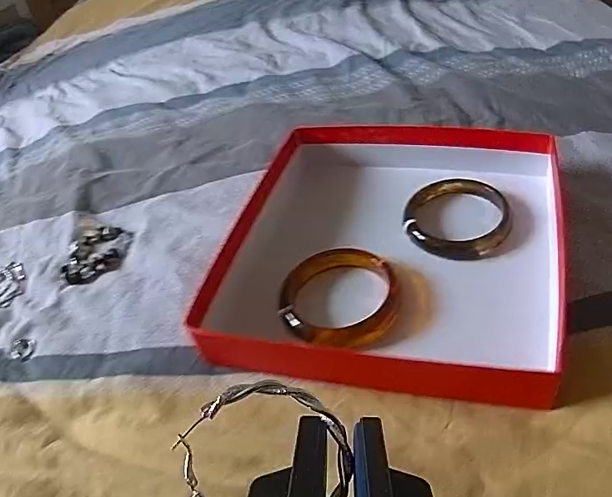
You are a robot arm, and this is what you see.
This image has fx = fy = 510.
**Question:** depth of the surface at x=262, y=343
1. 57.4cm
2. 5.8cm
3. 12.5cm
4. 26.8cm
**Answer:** 4.

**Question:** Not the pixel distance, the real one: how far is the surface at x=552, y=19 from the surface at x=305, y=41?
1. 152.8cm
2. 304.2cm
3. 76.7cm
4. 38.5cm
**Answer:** 4.

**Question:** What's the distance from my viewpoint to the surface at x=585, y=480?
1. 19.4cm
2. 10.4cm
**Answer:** 1.

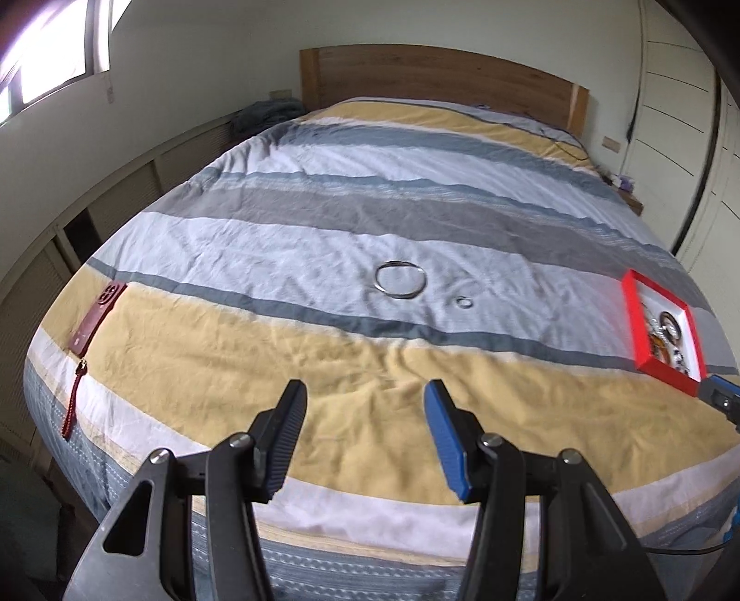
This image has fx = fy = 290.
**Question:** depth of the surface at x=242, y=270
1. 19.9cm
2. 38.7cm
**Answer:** 2.

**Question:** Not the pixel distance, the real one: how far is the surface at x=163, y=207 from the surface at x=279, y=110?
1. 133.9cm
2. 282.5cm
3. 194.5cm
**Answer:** 1.

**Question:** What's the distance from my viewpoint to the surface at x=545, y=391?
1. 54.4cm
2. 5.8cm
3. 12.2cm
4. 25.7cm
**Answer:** 4.

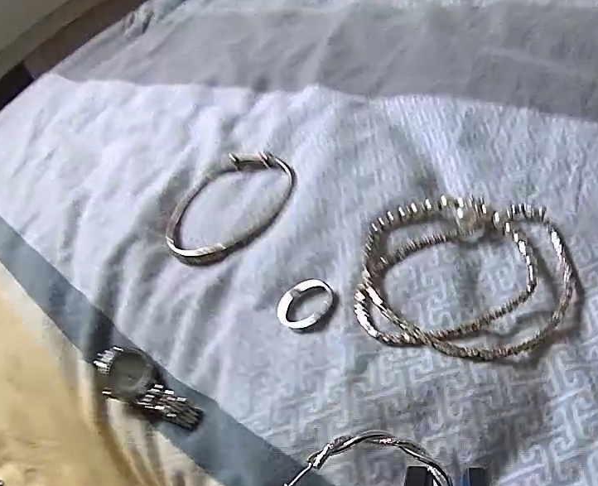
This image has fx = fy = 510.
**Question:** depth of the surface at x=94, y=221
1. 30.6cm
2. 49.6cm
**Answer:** 1.

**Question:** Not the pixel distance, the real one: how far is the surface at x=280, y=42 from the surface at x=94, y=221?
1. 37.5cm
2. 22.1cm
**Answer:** 2.

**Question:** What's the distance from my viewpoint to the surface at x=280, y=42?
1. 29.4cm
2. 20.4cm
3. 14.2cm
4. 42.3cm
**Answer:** 4.

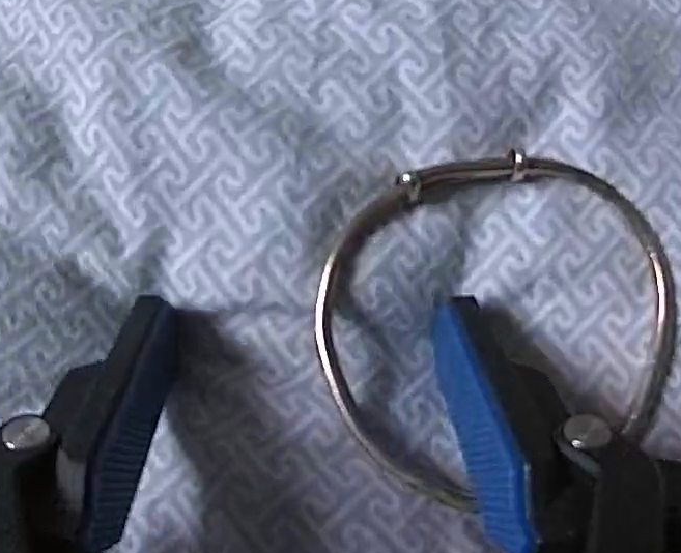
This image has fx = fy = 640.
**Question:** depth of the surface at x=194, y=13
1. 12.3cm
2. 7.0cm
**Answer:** 1.

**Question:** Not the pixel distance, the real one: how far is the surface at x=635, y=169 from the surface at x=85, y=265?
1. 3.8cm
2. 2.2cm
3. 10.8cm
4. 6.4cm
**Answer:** 3.

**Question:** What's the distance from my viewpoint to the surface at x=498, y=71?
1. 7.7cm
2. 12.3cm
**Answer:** 2.

